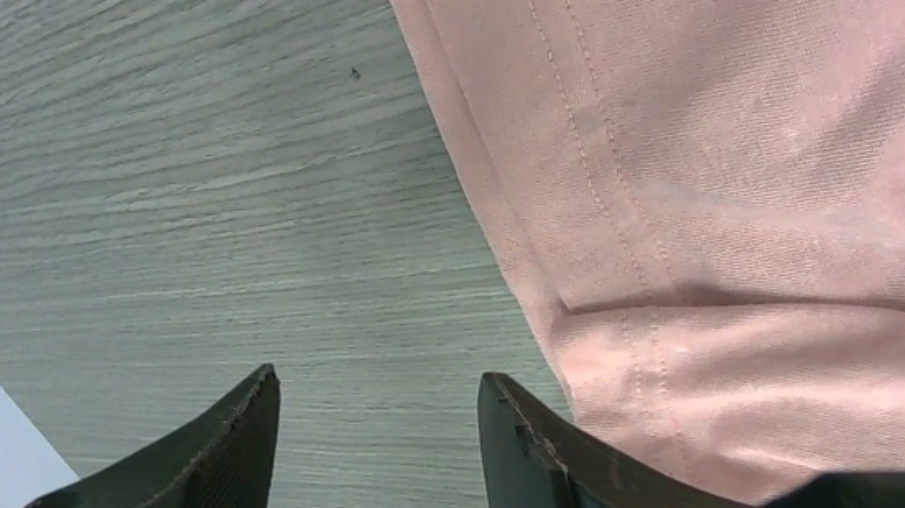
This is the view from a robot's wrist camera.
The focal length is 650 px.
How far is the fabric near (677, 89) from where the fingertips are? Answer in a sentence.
I estimate 8.6 centimeters.
